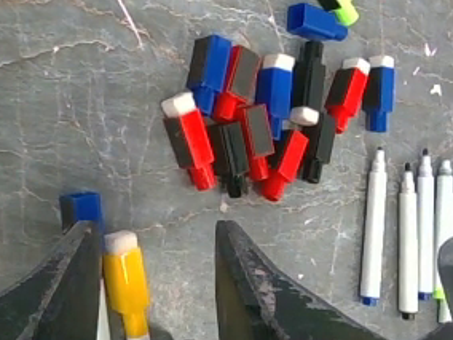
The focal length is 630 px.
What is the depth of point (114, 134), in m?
0.251
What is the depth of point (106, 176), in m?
0.248
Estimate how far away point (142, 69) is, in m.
0.259
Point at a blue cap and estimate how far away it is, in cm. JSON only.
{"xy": [83, 205], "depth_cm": 22.9}
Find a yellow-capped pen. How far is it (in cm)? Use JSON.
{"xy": [122, 259], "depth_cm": 23.9}
